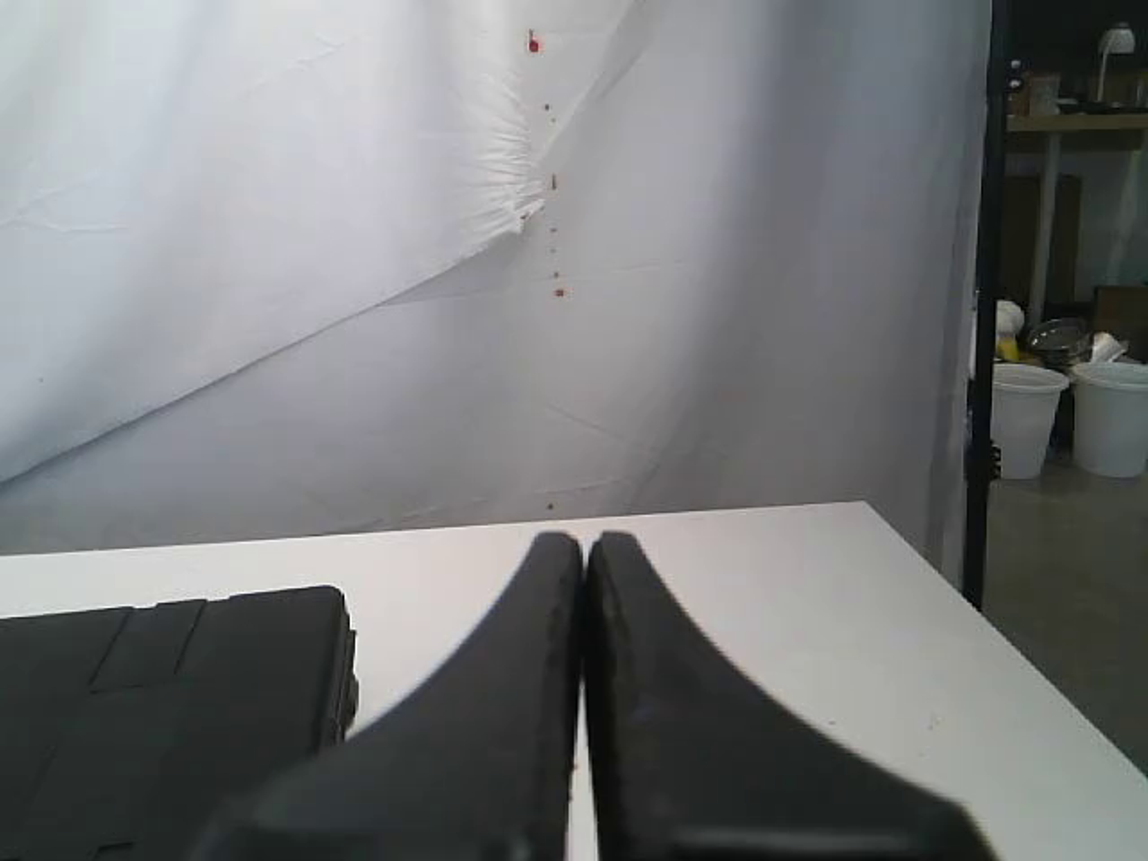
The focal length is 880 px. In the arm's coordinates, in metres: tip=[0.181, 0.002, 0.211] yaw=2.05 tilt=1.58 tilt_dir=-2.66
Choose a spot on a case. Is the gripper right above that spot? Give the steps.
Case: pixel (162, 716)
Where the gripper would land: below the image
Error right in the image: about -0.186 m
Error up in the image: about 0.227 m
Image right, in the arm's axes = (cos(yaw), sin(yaw)) = (cos(2.05), sin(2.05)) = (-0.461, 0.887)
Image up, in the arm's axes = (-sin(yaw), cos(yaw)) = (-0.887, -0.461)
Move = error right * image right + error up * image up = -0.186 * (-0.461, 0.887) + 0.227 * (-0.887, -0.461) = (-0.116, -0.270) m
New position = tip + move = (0.181, 0.002) + (-0.116, -0.270) = (0.065, -0.268) m
Distance to move = sqrt((-0.116)^2 + (-0.270)^2) = 0.294 m
Lined up (within 0.02 m)? 0.294 >= 0.02, so no
